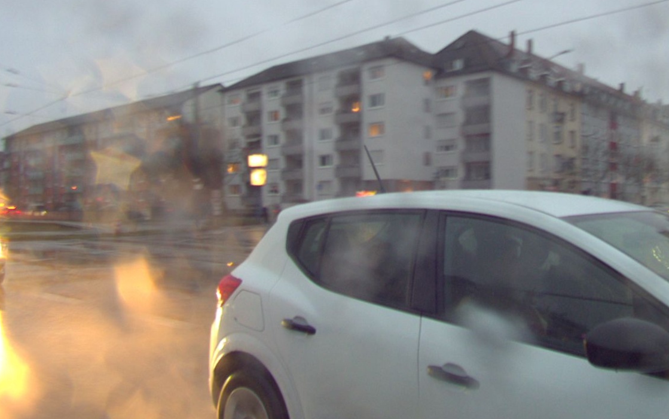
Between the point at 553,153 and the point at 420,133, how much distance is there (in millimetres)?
17332

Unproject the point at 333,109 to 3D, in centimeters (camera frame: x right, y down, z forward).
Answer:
(8, -993, 6062)

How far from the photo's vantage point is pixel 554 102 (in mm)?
66139

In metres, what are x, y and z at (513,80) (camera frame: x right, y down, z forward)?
(18.18, -12.66, 58.44)

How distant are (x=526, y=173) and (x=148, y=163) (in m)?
43.3

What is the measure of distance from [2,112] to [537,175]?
162ft

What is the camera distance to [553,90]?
64617mm

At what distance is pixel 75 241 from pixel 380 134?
33792mm

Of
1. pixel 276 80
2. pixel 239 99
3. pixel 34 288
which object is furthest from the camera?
pixel 239 99

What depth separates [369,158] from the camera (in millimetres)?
57331

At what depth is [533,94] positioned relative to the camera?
61.6m

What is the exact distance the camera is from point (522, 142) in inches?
2348

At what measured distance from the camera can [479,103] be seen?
55.8 m

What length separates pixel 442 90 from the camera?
59.6 m

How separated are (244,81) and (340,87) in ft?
64.2

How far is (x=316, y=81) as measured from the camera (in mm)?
62471

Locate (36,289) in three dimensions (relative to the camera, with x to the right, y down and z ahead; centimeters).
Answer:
(-508, 132, 1086)

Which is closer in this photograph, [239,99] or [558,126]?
[558,126]

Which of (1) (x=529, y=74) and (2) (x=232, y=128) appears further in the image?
(2) (x=232, y=128)

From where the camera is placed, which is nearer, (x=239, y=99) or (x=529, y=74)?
(x=529, y=74)

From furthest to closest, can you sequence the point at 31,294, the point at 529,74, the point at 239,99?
1. the point at 239,99
2. the point at 529,74
3. the point at 31,294

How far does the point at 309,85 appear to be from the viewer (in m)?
63.3

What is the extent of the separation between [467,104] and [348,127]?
1234 cm
